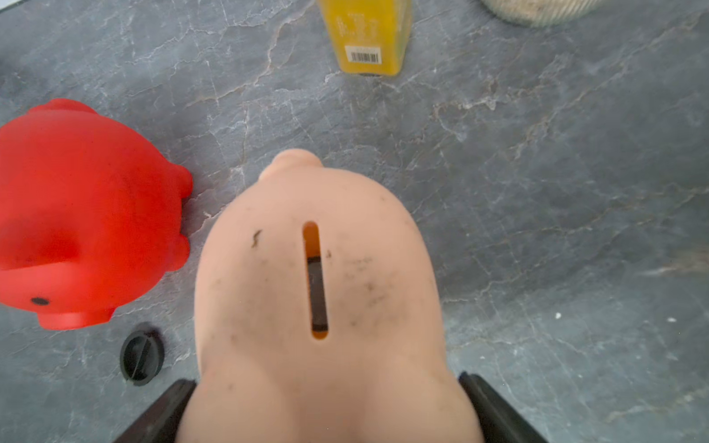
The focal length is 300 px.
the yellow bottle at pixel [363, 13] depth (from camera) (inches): 6
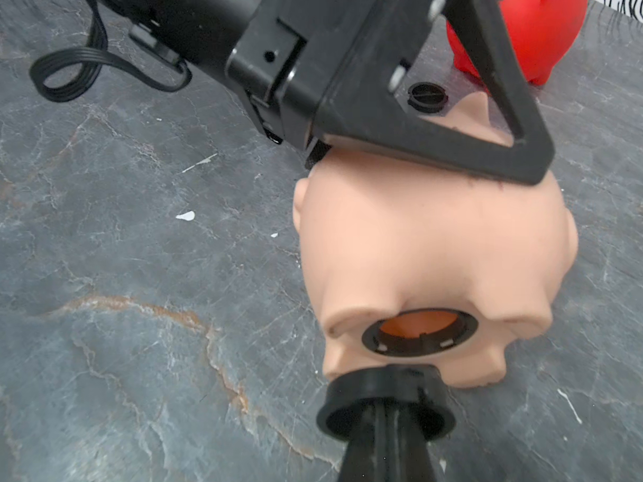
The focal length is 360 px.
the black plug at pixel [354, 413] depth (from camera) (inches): 4
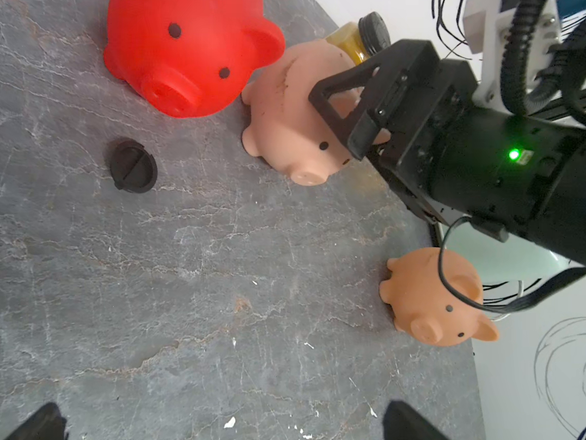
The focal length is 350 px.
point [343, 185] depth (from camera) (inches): 19
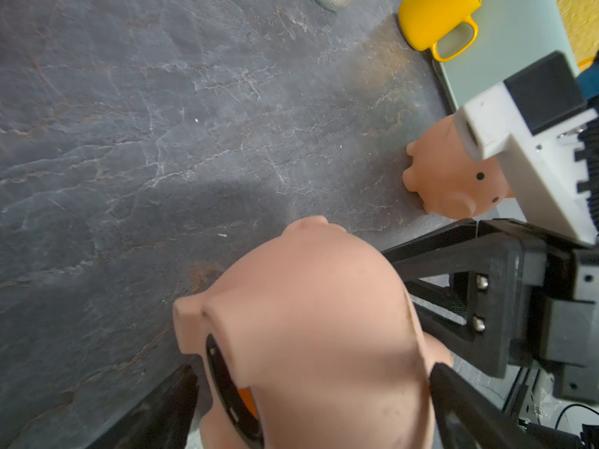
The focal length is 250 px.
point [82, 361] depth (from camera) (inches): 4
